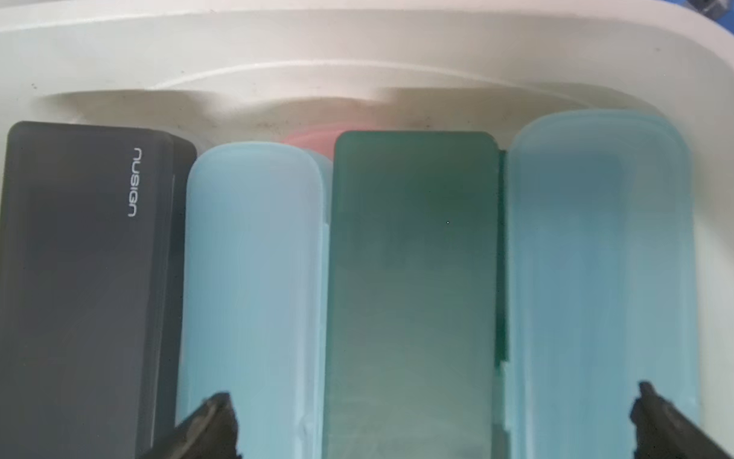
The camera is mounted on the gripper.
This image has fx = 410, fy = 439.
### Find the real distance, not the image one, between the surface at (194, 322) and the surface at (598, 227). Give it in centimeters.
17.5

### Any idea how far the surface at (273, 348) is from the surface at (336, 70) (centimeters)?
11.5

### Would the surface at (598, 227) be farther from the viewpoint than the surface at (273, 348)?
no

